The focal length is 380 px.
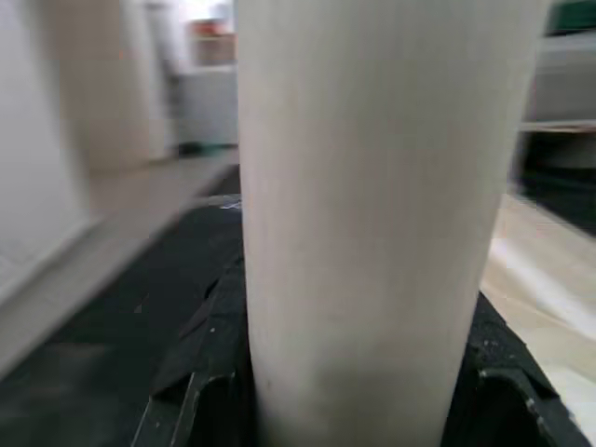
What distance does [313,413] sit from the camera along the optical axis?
57mm

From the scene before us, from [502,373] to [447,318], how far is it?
0.014 metres

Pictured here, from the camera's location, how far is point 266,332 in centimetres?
5.6

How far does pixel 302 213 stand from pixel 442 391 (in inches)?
1.43

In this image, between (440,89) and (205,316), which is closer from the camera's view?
(440,89)

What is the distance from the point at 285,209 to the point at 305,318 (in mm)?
15

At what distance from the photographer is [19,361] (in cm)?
28.3

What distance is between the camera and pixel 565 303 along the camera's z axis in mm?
281

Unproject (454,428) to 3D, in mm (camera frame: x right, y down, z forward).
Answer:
(25, 34, 62)

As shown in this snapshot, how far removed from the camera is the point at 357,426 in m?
0.057

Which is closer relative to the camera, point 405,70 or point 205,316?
point 405,70

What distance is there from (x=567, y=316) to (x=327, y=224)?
0.297m

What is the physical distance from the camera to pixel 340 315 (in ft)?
0.169

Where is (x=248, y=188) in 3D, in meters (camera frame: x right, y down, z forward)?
(-0.007, -0.005, 0.055)

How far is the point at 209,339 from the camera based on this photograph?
6.2 centimetres

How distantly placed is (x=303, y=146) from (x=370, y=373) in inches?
1.31

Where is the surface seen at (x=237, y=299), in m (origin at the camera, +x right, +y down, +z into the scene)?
(-0.011, 0.014, 0.068)

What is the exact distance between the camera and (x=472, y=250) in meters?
0.052

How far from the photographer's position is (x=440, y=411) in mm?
60

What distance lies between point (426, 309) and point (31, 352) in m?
0.341
